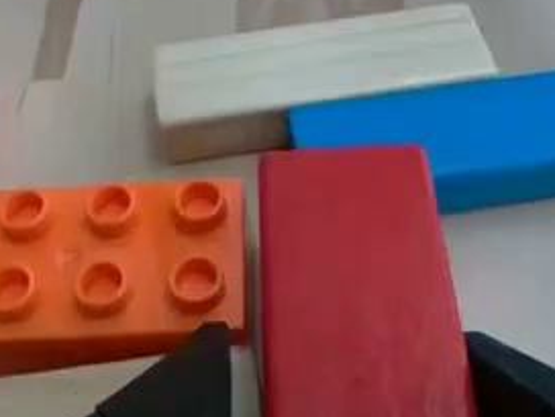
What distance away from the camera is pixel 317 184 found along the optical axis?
0.369 feet

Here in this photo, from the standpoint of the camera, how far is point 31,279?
11.2 centimetres

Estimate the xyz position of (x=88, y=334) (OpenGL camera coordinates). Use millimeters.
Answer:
(-32, -21, -110)

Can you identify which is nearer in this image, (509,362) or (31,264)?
(509,362)

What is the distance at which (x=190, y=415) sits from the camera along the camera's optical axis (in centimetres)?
7.9

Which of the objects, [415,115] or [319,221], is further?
[415,115]

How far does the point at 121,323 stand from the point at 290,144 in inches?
2.15

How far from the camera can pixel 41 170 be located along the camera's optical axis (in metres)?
0.155

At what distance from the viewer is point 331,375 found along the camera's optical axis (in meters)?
0.093

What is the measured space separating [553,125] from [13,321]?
0.111 metres

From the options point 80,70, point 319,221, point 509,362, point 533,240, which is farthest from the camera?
point 80,70

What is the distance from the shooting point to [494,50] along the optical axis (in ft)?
0.561

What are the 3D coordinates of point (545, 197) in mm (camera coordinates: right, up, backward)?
(58, 2, -142)

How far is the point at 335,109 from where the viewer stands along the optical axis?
0.142 metres

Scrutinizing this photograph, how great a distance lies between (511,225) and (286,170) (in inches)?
2.18

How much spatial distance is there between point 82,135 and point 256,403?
0.279ft

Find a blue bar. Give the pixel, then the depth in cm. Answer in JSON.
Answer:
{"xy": [478, 131], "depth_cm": 13.7}

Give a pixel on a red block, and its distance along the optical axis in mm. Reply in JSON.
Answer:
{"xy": [366, 332], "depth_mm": 97}

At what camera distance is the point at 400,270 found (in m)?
0.102
